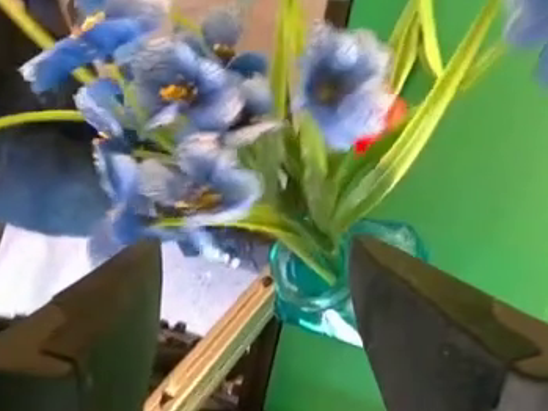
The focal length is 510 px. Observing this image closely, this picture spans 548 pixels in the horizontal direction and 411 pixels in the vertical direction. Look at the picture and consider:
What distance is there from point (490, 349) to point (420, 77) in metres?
0.345

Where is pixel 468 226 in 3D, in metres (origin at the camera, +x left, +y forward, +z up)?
(-0.124, 0.349, -0.013)

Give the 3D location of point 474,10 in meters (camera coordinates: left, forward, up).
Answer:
(-0.144, 0.379, 0.142)

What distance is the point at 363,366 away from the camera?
35.5 centimetres

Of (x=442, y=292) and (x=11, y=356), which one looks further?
(x=442, y=292)

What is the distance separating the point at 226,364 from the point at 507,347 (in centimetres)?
25.9

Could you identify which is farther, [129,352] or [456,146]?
[456,146]

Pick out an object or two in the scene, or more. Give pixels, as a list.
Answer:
- clear blue-tinted vase (313, 284)

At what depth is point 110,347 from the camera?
2.58 inches

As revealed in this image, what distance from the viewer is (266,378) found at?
1.206 ft

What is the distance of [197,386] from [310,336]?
0.367 feet

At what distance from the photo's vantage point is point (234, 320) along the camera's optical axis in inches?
12.24

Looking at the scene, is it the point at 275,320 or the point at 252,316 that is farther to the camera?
the point at 275,320

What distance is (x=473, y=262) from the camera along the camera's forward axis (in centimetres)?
34.2

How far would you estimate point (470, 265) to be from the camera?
13.48 inches

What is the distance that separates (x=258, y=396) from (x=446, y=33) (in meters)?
0.294

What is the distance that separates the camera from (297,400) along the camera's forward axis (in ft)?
1.215

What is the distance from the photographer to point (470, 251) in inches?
13.56
